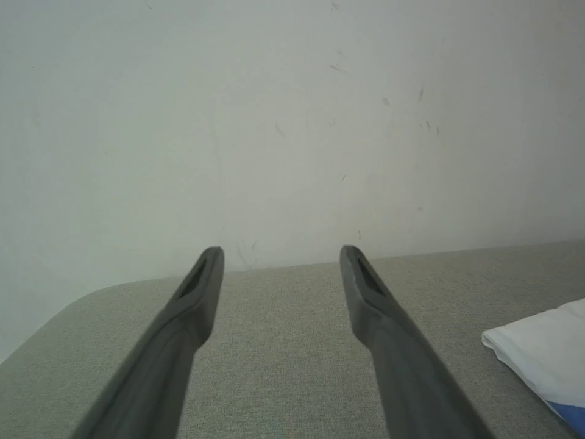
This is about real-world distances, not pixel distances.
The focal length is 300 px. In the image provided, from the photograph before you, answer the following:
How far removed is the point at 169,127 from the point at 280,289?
1.148ft

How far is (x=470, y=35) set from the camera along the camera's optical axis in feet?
1.57

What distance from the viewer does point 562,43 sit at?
482mm

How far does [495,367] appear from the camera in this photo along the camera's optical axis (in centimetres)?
26.8

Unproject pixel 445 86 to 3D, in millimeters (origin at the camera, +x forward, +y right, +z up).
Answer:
(510, 264, 231)

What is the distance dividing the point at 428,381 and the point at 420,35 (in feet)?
1.87

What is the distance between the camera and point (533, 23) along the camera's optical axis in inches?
18.53

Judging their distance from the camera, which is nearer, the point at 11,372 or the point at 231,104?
the point at 11,372

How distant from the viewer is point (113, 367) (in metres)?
0.33

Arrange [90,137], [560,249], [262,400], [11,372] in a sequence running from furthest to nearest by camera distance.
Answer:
[90,137]
[560,249]
[11,372]
[262,400]

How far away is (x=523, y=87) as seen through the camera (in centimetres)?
51.0

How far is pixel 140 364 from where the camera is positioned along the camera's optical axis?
0.07 m

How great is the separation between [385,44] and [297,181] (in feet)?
0.91

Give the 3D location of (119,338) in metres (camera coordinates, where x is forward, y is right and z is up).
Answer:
(0.384, -0.222, -0.153)

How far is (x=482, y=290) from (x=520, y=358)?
0.472 feet

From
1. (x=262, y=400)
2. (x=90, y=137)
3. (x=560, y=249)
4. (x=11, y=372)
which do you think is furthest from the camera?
(x=90, y=137)

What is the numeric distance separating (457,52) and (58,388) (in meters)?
0.72

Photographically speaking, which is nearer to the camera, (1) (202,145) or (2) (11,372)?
(2) (11,372)

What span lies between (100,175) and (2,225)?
263 millimetres

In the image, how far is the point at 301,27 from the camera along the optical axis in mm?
476

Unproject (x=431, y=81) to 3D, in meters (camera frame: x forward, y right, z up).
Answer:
(0.507, 0.238, 0.237)

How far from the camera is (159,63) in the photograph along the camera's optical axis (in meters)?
0.50
